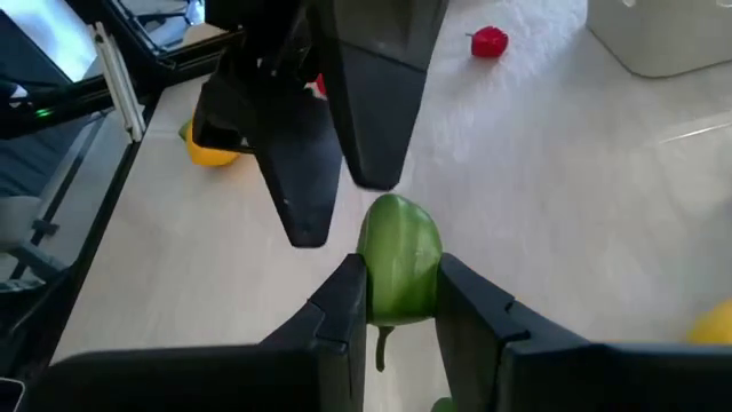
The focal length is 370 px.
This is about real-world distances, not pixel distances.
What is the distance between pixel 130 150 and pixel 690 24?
0.579 metres

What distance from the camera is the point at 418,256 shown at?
9.6 cm

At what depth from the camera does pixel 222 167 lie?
15.71 inches

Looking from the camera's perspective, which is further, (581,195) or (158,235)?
(158,235)

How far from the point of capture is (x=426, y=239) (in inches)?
3.91

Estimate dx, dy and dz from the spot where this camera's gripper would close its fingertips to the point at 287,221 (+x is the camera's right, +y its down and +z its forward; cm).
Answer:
(-3.9, -1.4, 1.3)

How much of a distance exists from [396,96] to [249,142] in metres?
0.065

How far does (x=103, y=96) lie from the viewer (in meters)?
0.510

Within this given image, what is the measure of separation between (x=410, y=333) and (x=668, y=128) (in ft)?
0.832

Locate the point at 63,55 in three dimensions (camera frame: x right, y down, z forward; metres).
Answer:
(-1.789, -0.871, 2.113)

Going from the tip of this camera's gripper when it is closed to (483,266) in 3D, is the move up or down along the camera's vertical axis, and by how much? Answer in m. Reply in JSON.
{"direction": "down", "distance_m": 0.023}

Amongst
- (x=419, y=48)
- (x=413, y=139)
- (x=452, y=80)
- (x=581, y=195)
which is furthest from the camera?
(x=452, y=80)

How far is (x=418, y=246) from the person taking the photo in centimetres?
9.7

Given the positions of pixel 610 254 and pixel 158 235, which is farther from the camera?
pixel 158 235

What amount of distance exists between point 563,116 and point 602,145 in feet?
0.144

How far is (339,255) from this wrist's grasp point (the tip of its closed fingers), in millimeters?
190

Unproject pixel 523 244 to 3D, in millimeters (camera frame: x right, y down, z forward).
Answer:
(106, 27, 261)

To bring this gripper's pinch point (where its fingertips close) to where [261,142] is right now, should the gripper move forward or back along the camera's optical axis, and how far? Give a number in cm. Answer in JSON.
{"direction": "forward", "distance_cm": 2.3}

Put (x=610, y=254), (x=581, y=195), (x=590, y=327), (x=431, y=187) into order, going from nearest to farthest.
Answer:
(x=590, y=327) < (x=610, y=254) < (x=581, y=195) < (x=431, y=187)

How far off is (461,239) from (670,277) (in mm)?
128

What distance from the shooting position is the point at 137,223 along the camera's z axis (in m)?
0.381

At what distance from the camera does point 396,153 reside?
0.314 feet

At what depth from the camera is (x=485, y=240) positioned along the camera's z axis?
269mm

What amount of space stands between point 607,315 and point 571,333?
7.69 inches

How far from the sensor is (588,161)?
286mm

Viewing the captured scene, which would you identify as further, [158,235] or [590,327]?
[158,235]

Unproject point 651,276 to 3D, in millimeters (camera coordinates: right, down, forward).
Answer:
(172, 43, 227)
